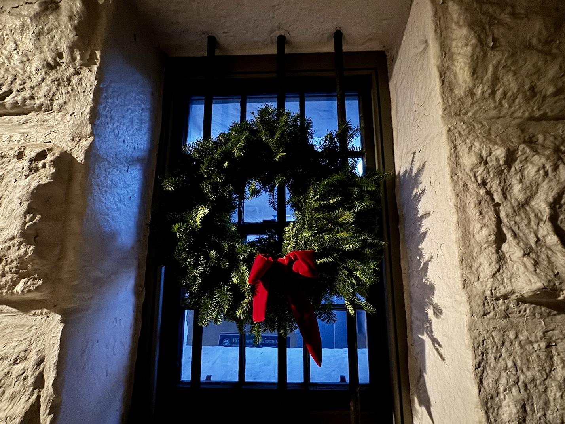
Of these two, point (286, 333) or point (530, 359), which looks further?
point (286, 333)

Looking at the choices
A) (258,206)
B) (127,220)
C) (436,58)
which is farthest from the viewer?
(258,206)

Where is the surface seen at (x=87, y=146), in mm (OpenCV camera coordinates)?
(-575, -192, 930)

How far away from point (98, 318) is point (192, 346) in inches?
14.2

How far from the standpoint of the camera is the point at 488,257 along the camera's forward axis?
0.78m

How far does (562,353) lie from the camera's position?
74 cm

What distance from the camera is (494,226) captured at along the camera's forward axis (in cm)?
78

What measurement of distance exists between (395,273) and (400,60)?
82cm

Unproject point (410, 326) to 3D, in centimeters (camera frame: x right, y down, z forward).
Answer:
(45, 41, 111)

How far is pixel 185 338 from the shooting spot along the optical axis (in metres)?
1.30

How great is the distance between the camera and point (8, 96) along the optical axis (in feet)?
3.25

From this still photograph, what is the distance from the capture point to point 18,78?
3.24 ft

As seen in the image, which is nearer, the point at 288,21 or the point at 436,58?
the point at 436,58

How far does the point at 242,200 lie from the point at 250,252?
0.68ft

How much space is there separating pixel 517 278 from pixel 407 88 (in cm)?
73

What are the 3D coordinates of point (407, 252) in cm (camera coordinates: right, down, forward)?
(45, 15, 114)

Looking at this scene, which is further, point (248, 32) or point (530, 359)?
point (248, 32)

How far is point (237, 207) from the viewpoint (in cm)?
108

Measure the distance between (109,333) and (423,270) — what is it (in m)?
1.03

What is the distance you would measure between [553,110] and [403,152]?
0.44 meters

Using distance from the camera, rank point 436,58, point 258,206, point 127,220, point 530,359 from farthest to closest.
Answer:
1. point 258,206
2. point 127,220
3. point 436,58
4. point 530,359

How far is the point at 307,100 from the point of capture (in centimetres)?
144

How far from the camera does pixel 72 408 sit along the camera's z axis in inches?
33.8
